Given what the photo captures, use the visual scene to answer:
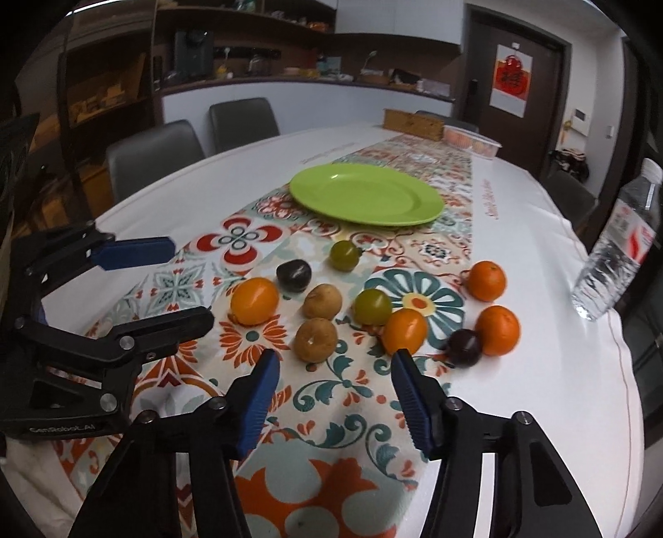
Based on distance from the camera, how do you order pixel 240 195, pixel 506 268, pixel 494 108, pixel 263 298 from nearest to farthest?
pixel 263 298 → pixel 506 268 → pixel 240 195 → pixel 494 108

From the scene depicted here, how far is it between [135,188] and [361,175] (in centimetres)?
75.1

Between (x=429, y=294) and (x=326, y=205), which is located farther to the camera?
(x=326, y=205)

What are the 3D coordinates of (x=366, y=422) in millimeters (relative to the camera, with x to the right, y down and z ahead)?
(18, 81, 134)

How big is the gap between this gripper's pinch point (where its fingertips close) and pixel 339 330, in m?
0.055

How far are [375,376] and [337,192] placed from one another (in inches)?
10.78

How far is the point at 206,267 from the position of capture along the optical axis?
226 millimetres

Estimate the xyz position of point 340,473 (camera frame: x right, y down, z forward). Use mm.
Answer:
(3, 102, 110)

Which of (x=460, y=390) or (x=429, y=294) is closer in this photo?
(x=460, y=390)

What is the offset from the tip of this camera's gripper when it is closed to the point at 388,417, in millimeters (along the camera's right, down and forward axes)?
(31, 43, 8)

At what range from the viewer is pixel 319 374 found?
0.156 m

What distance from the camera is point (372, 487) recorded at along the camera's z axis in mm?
104

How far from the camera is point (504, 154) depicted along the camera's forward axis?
5.615 feet

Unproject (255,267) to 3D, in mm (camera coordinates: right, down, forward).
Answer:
(-74, -16, 228)

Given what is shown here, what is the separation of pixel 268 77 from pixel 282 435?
5.026ft

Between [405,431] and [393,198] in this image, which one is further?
[393,198]

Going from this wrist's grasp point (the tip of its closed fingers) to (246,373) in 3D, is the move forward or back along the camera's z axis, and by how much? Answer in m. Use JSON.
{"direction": "forward", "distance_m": 0.023}

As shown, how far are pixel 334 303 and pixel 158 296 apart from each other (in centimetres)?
16.1

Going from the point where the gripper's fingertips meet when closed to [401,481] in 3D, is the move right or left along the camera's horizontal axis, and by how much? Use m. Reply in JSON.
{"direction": "right", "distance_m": 0.035}

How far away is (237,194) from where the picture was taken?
35.0 centimetres

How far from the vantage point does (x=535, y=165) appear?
1586 millimetres

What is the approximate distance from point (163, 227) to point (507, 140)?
2523 millimetres

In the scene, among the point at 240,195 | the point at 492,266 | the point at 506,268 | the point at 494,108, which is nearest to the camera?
the point at 492,266

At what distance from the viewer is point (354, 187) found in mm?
366

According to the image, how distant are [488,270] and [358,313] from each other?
0.418 ft

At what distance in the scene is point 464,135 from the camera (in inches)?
30.83

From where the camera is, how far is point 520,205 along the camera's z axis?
1.449 feet
